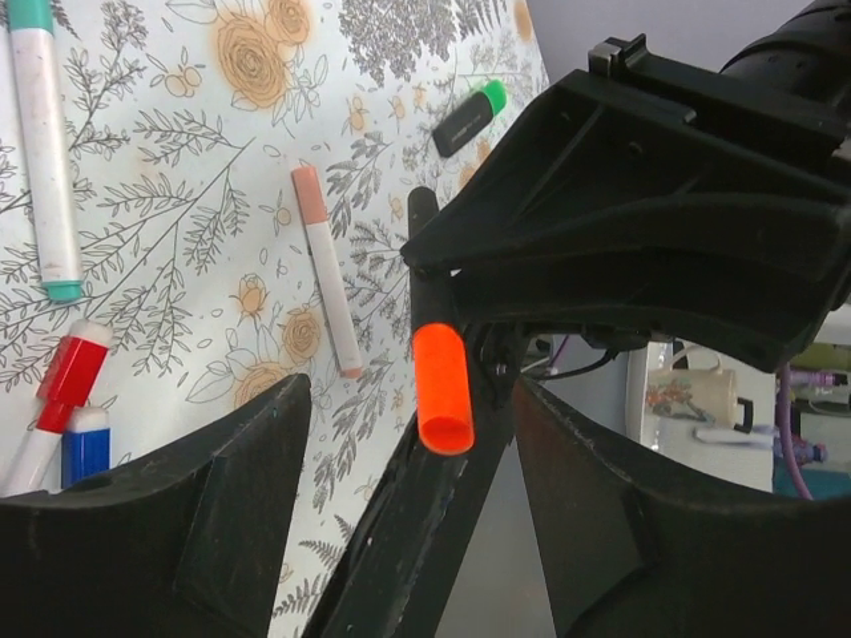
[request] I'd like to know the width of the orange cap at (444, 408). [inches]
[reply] 0.6
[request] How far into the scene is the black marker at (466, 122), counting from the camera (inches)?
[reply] 15.9
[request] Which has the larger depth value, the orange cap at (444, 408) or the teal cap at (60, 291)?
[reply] teal cap
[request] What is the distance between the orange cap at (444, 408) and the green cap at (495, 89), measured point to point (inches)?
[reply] 14.6
